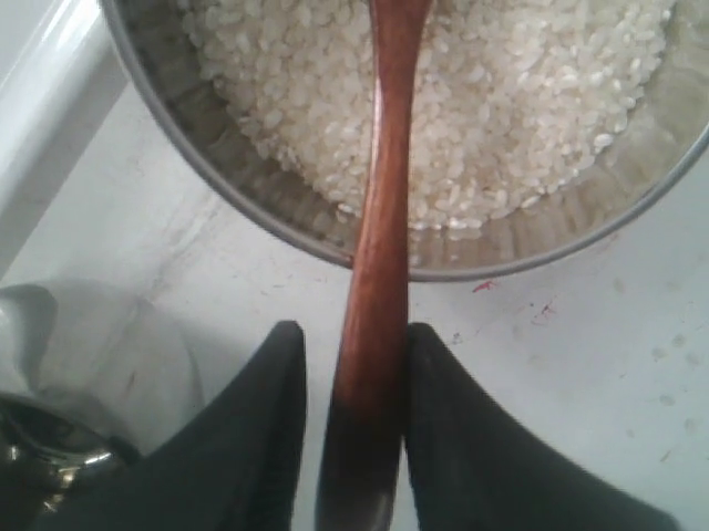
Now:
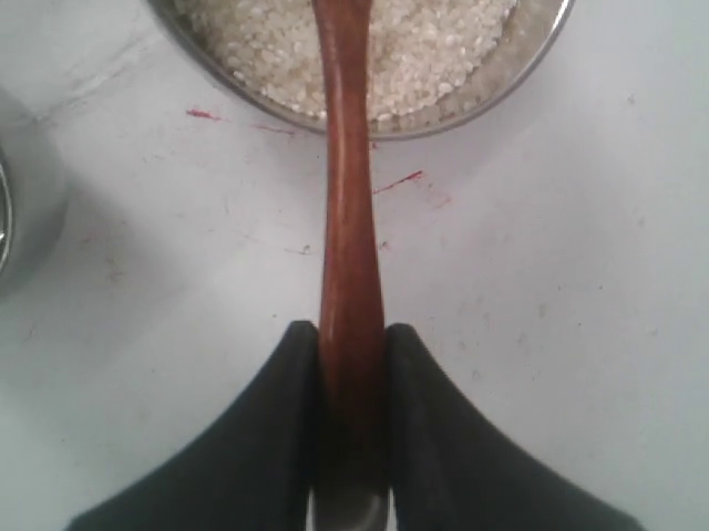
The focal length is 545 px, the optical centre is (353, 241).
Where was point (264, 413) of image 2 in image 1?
on the gripper
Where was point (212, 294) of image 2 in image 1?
hidden
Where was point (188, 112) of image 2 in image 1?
hidden
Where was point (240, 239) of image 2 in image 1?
hidden
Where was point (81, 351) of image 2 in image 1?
hidden
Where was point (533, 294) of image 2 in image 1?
out of view
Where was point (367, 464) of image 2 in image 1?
moved
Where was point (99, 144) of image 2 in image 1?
[215, 291]
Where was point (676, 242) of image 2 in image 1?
out of view
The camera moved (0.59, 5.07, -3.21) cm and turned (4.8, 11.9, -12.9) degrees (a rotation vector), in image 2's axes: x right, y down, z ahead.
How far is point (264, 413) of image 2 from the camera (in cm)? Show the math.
Match in image 1: it moves with the camera, so can't triangulate
Estimated depth ≈ 8.3 cm
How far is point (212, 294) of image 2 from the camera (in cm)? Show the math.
Match in image 1: hidden, so can't triangulate
Estimated depth ≈ 22.2 cm
